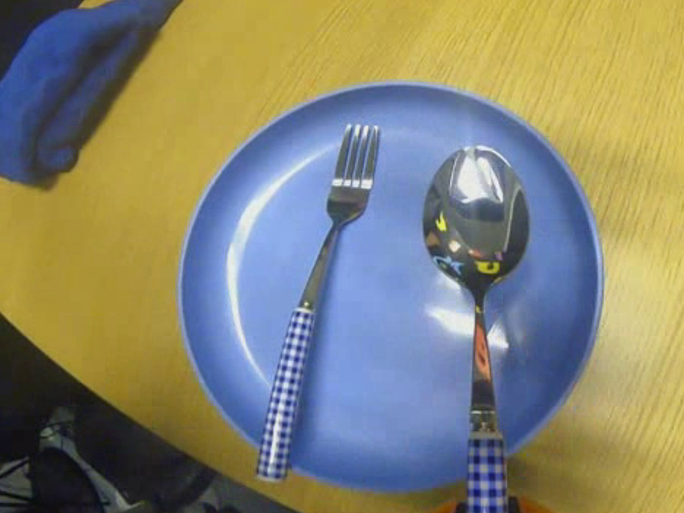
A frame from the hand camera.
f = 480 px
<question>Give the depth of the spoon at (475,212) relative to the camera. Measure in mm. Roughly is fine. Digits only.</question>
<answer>178</answer>
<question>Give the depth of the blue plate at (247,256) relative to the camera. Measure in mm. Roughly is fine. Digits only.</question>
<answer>252</answer>
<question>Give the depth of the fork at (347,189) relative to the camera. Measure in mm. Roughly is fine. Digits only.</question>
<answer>241</answer>
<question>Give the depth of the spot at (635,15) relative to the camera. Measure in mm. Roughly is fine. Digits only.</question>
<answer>225</answer>
